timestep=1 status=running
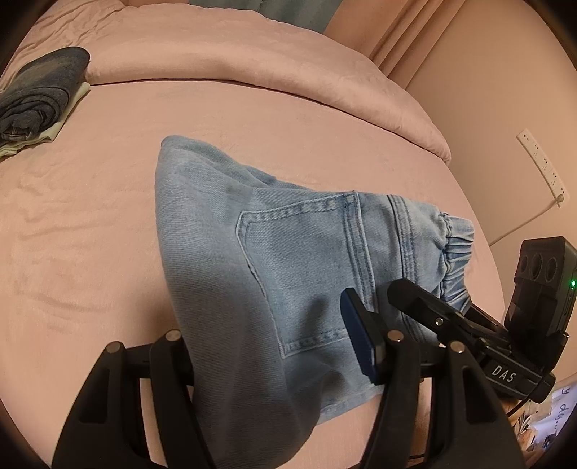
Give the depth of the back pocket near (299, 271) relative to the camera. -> 5.9 inches.
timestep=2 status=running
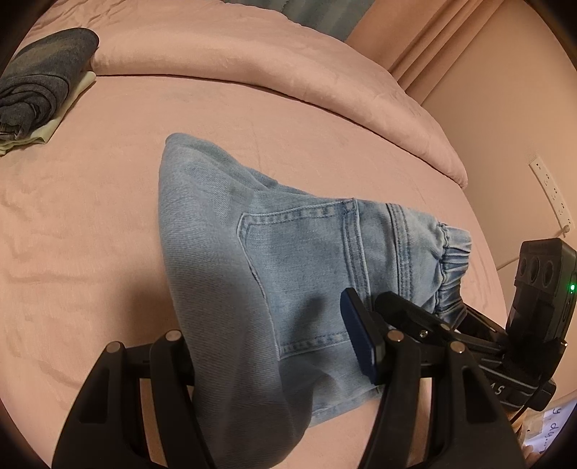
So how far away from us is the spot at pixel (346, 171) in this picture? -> 12.8 inches.
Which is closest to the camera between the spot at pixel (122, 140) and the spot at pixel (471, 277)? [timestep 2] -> The spot at pixel (122, 140).
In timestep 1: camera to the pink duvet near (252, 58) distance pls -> 11.1 inches.
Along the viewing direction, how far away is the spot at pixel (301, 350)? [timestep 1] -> 5.3 inches.
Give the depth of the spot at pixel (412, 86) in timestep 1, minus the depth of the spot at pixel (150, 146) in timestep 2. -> 37.5 inches.
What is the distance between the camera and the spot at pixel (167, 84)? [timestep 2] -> 9.9 inches.
